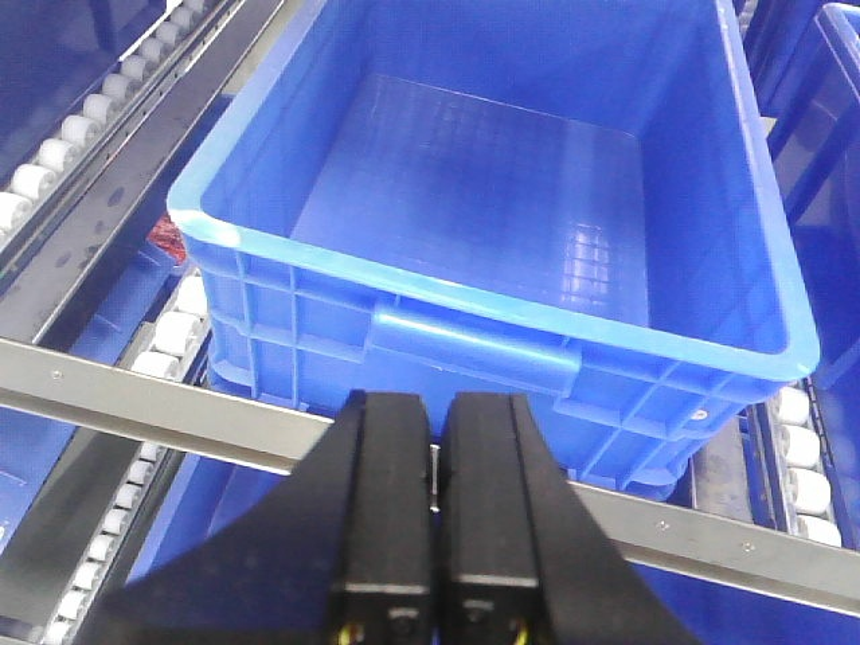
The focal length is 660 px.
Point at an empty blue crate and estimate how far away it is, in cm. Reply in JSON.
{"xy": [497, 187], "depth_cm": 59.4}
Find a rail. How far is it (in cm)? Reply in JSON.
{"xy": [121, 397], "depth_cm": 42.4}
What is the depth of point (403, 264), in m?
0.515
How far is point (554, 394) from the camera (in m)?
0.327
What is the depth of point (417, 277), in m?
0.308
